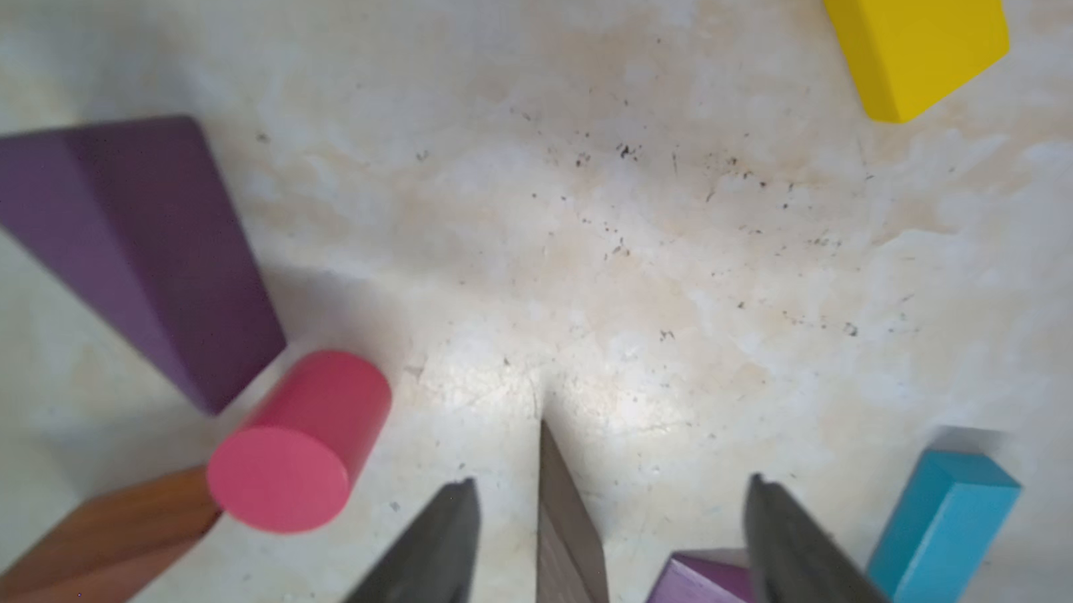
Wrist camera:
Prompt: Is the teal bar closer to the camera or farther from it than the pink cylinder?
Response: Farther

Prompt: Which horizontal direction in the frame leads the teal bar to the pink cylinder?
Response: Left

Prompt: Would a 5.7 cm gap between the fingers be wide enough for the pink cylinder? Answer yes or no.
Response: Yes

